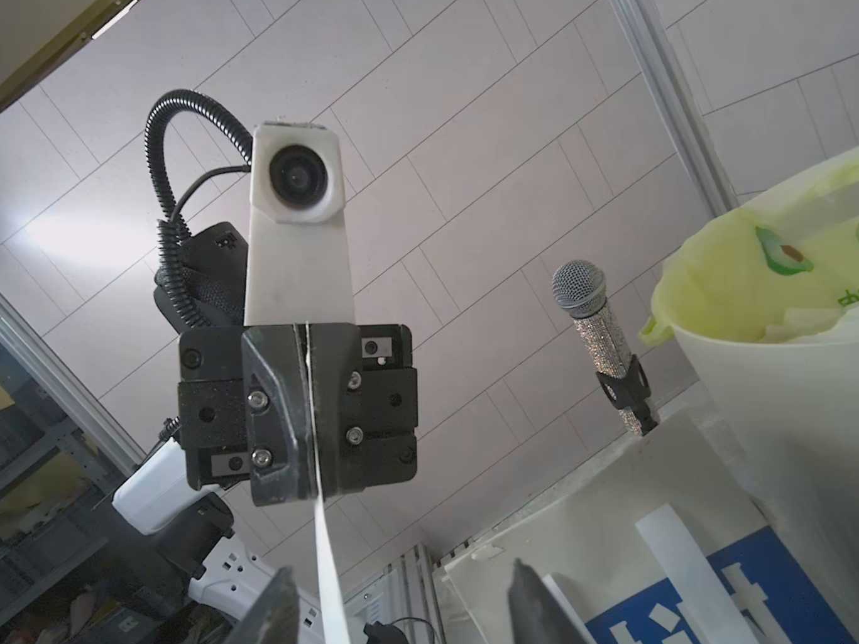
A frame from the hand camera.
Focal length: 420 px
Q1. Sideways distance, fingertips to the microphone located at (579,282) (centimetres)? Answer in JSON. Count right as positive.
A1. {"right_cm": 16.9}

Q2. What is the depth gap between the gripper fingertips and the microphone located at (579,282), along the approach direction only (centimetres)? Answer in JSON.
A2. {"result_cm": 33.3}

